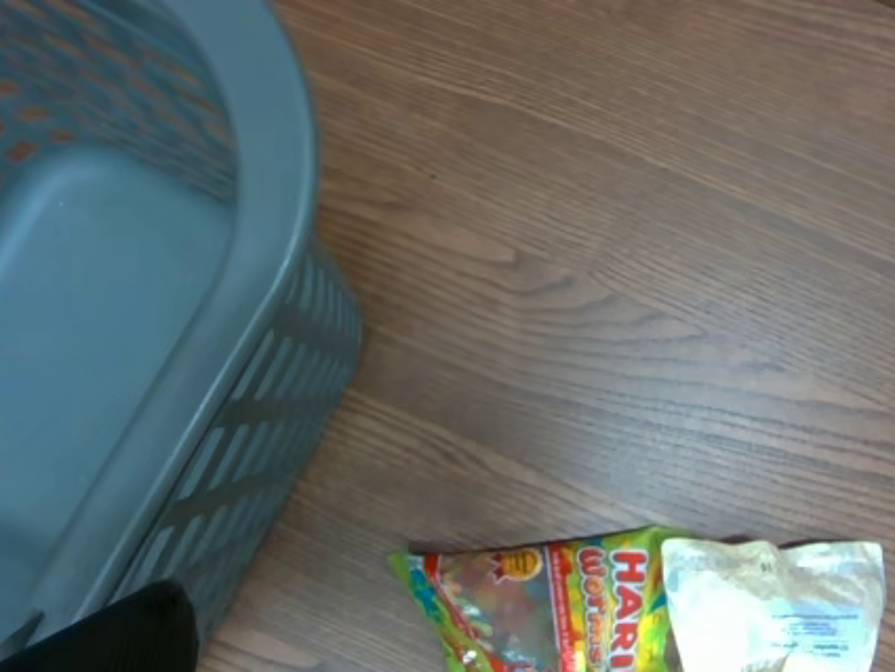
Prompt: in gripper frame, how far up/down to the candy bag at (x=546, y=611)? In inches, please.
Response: The TCP, moving up or down in the end effector's frame to center on the candy bag at (x=546, y=611), needs to go 9 inches down.

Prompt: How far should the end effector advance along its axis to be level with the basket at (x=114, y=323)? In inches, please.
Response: It's 13 inches.

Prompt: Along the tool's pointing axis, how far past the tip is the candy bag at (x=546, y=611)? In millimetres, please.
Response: I'd say 224 millimetres.

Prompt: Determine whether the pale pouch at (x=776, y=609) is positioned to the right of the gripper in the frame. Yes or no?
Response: yes

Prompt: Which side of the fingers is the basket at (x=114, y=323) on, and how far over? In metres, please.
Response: Looks like 0.27 metres left.

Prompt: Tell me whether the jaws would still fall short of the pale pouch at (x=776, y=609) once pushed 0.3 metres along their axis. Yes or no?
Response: no

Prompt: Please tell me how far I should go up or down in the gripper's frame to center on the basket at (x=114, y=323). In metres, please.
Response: The up/down offset of the basket at (x=114, y=323) from the tool axis, in the tool frame, is 0.08 metres down.

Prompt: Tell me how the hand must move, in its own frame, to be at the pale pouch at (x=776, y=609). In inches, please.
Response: Move 5 inches right, 8 inches down and 9 inches forward.

